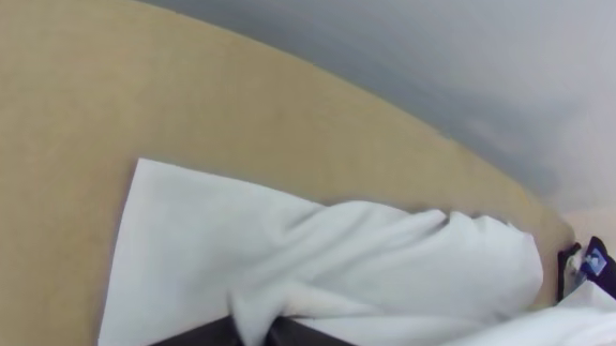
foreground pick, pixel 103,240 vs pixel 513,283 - Pixel 103,240.
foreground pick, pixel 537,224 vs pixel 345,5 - Pixel 345,5.
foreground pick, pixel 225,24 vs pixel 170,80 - Pixel 170,80.
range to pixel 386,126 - 38.0 centimeters.
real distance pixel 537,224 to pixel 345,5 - 51.4 centimeters.
